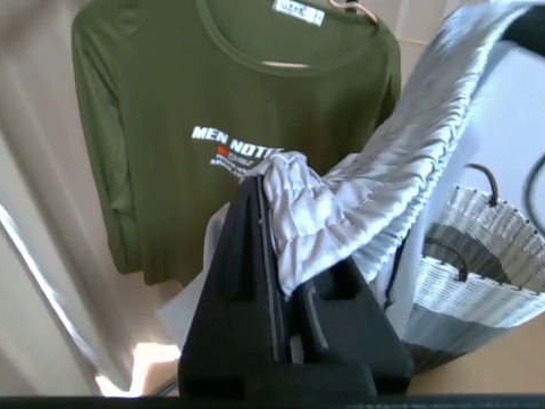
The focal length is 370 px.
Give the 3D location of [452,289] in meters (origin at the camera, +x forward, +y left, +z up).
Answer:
(0.854, -0.402, -0.190)

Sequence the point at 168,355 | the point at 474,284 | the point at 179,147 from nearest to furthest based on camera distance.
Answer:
the point at 179,147 < the point at 474,284 < the point at 168,355

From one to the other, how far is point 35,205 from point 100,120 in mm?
163

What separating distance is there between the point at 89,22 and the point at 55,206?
31.5cm

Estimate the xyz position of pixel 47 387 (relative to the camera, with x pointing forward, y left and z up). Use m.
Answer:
(0.867, 0.567, -0.463)

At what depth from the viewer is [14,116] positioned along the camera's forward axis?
1.608 ft

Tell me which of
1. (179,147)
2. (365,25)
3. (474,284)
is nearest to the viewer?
(365,25)

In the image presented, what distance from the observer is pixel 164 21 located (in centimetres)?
42.5

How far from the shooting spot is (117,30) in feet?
1.434

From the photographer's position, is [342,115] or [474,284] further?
[474,284]

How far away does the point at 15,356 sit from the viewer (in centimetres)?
75.1

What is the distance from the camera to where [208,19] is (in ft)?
1.376

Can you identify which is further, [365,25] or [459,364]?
[459,364]

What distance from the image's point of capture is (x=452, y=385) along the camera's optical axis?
108.3 centimetres

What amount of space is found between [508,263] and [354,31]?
0.841m

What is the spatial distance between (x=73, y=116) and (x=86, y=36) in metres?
0.143

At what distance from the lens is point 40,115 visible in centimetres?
52.6

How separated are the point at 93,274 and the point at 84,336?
0.167 m

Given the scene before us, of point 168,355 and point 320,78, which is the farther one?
point 168,355

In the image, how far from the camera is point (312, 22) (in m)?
0.427

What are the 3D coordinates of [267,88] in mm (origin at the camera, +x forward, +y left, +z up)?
(474, 9, 152)

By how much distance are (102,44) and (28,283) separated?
1.453 ft

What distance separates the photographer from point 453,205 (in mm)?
1090
